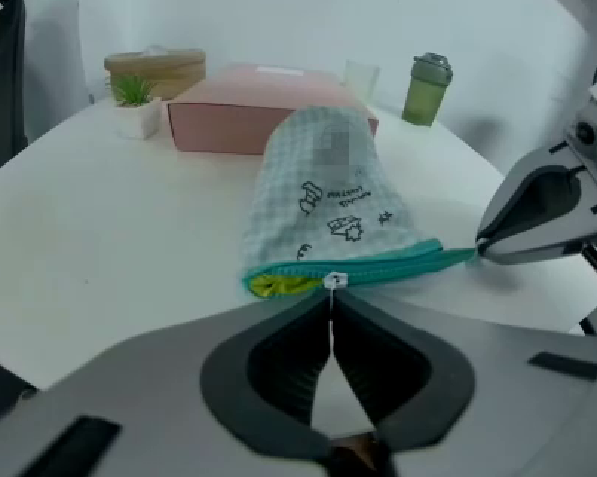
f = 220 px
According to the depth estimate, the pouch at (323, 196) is 164 mm from the camera.
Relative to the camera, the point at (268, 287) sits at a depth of 146 mm.
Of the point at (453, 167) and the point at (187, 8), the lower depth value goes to the point at (453, 167).
